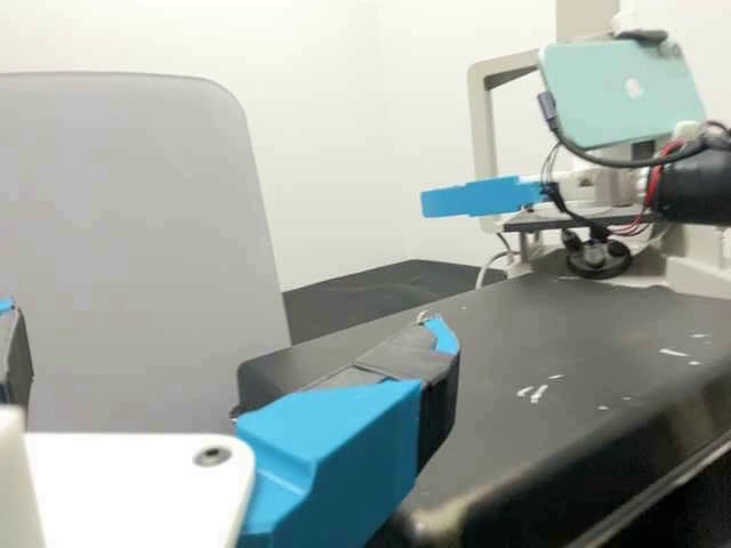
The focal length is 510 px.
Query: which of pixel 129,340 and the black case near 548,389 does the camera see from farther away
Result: pixel 129,340
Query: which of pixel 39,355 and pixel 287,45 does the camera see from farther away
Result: pixel 287,45
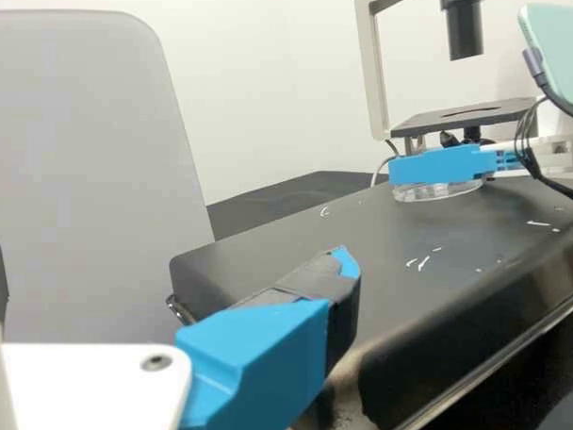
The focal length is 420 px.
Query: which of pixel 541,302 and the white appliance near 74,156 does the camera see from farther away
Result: the white appliance near 74,156
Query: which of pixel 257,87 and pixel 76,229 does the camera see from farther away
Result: pixel 257,87
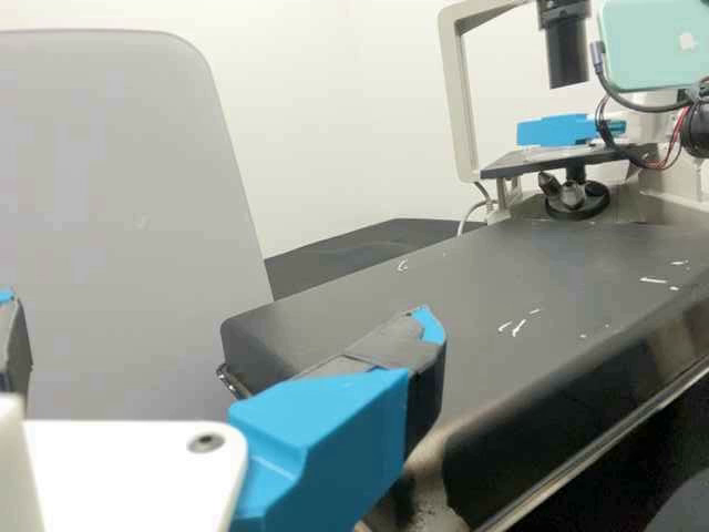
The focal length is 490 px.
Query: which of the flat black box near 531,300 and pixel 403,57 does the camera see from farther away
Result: pixel 403,57
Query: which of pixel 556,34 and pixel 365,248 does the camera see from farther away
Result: pixel 365,248
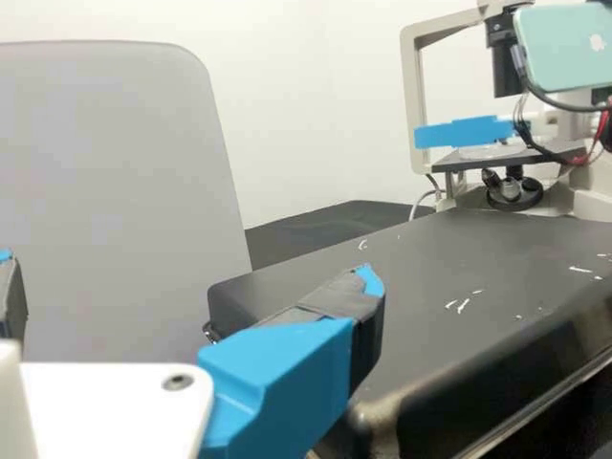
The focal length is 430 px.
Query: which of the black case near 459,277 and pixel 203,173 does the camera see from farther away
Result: pixel 203,173
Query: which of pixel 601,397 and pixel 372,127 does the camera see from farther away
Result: pixel 372,127
